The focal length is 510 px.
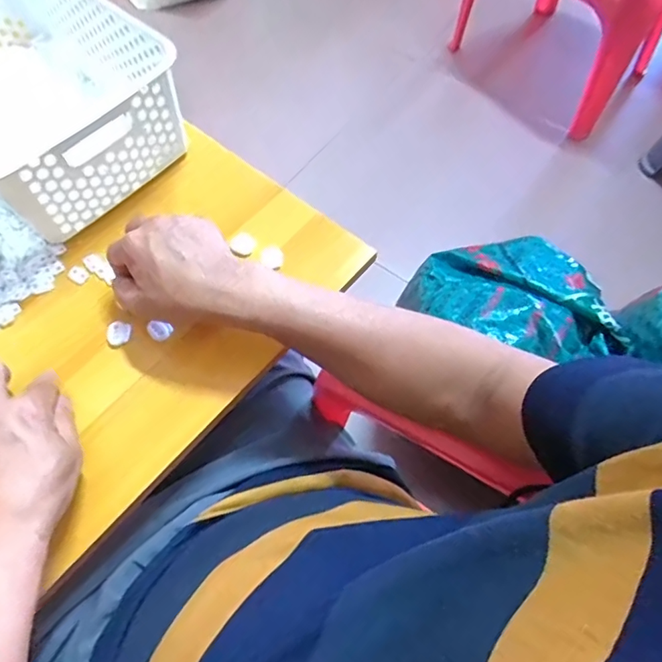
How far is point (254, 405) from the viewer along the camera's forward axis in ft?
1.583

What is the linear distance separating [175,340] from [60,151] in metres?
0.181

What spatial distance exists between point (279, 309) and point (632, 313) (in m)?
0.596

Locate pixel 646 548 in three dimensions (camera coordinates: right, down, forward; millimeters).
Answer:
(122, 84, 196)

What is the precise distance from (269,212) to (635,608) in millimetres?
446

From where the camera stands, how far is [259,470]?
461 millimetres

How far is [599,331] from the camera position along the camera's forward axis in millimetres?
714

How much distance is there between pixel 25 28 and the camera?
59.6 cm

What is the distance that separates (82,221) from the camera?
0.489m

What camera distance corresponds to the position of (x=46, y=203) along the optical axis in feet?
1.455

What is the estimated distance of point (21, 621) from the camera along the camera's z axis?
0.975 ft

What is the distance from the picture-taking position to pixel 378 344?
381 mm

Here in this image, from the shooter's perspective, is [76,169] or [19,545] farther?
[76,169]

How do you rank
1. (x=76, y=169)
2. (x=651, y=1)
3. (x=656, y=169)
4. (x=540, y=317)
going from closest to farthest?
(x=76, y=169)
(x=540, y=317)
(x=651, y=1)
(x=656, y=169)

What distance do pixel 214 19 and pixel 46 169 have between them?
1494mm

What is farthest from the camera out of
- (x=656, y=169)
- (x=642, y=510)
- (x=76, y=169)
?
(x=656, y=169)

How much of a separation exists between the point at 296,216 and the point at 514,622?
0.406 meters

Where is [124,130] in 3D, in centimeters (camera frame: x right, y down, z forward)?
(-18.4, -17.9, 45.4)

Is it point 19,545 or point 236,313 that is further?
point 236,313

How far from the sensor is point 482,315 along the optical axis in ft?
2.311

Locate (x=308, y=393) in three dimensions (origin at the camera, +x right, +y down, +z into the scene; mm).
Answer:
(-23, 63, 515)

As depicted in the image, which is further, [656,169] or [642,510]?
[656,169]

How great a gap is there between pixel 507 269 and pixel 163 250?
0.523 m
